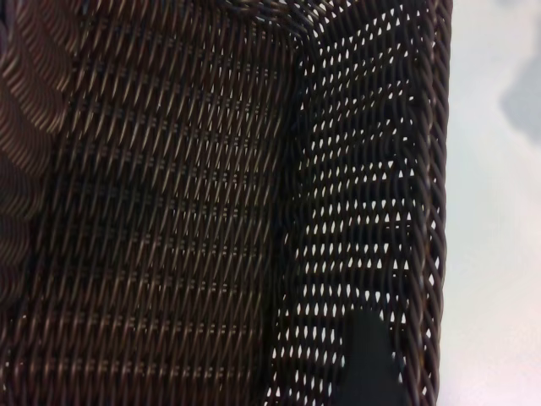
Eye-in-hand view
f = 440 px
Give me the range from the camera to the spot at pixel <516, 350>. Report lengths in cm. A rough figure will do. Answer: That's 30 centimetres.
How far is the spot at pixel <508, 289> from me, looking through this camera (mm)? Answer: About 305 millimetres.
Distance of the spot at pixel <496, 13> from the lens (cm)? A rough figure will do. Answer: 33 centimetres.
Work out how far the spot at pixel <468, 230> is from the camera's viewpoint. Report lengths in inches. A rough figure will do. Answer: 12 inches or so.
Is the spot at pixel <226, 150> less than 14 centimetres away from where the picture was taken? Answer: no
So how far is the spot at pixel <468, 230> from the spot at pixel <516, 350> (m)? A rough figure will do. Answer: The distance is about 0.09 metres.
